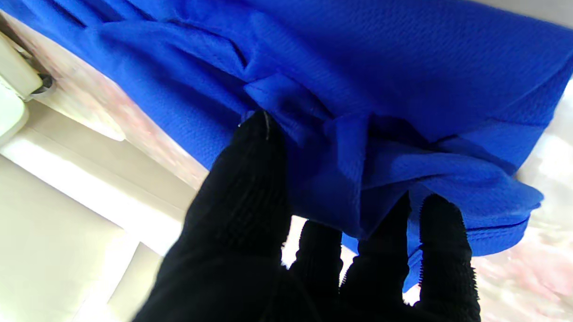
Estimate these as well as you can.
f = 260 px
The estimated depth of pixel (120, 121) from the camera is 491 mm.
From the viewpoint of this photo, pixel (121, 195) is 529 mm away.
The estimated depth of pixel (2, 111) from the camera is 560 mm.
The nearer to the camera, of pixel (547, 272) and pixel (70, 188), is pixel (547, 272).
